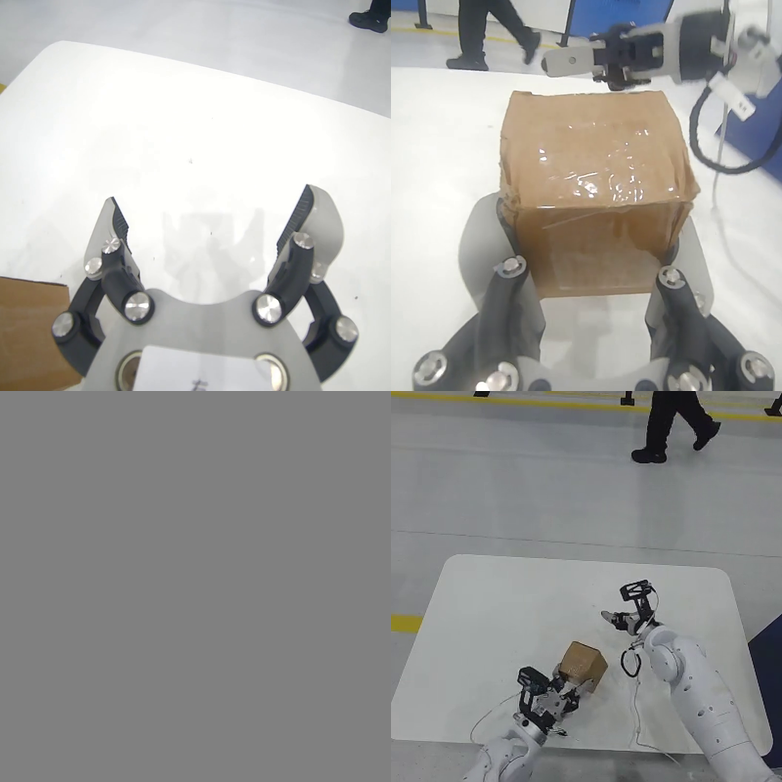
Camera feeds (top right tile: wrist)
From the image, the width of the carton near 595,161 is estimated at 2.9 inches.
